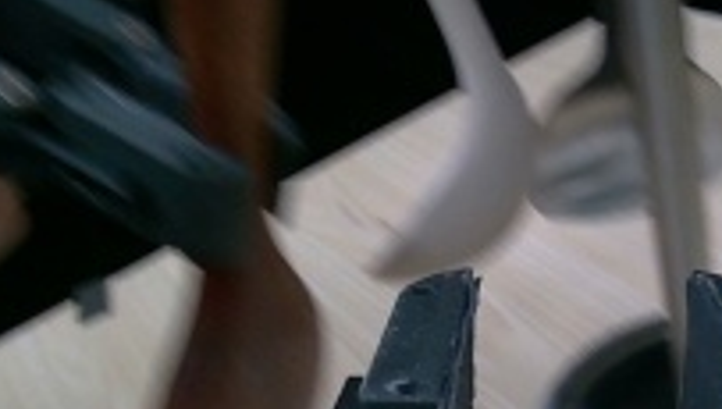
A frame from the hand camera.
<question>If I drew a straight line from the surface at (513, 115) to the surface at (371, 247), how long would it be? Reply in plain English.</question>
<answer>The straight-line distance between the surface at (513, 115) and the surface at (371, 247) is 10.0 inches.</answer>
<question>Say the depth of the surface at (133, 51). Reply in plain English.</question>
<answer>Looking through the camera, the surface at (133, 51) is about 7.0 inches away.</answer>
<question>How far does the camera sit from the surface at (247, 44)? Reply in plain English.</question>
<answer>The camera is separated from the surface at (247, 44) by 5.7 inches.</answer>
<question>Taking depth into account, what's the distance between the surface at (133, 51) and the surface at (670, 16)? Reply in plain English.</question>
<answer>From the surface at (133, 51) to the surface at (670, 16) it is 5.1 inches.</answer>
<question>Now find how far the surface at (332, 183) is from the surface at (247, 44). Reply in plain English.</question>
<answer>Between the surface at (247, 44) and the surface at (332, 183), the distance is 16.8 inches.</answer>
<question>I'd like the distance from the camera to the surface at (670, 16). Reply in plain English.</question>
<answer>The surface at (670, 16) is at a depth of 7.7 inches.</answer>
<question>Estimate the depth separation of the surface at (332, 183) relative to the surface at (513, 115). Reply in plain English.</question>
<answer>The range offset of the surface at (332, 183) beyond the surface at (513, 115) is 13.1 inches.</answer>
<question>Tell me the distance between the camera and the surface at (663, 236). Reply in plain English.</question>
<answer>In camera coordinates, the surface at (663, 236) has a depth of 9.3 inches.</answer>
